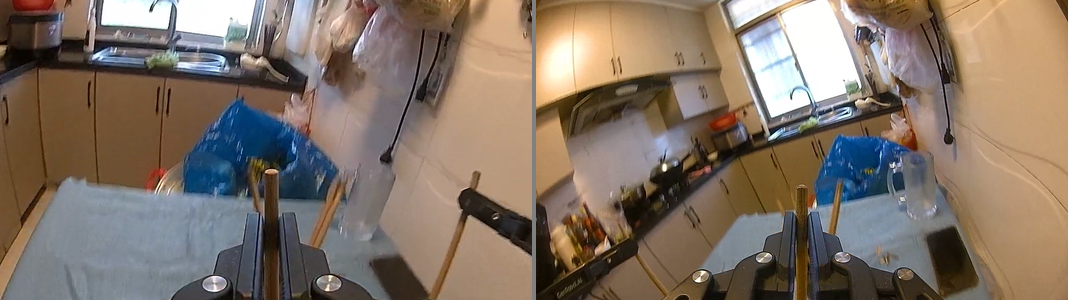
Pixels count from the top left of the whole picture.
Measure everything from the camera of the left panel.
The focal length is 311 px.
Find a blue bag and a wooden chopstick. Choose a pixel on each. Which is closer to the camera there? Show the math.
Blue bag: pixel (248, 154), depth ≈ 95.1 cm
Wooden chopstick: pixel (272, 290), depth ≈ 11.5 cm
Comparison: 11.5 < 95.1
Closer: wooden chopstick
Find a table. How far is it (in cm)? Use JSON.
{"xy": [112, 250], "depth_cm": 44.1}
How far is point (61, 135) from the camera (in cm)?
141.8
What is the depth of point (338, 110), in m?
1.209
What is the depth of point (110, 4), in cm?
178.2
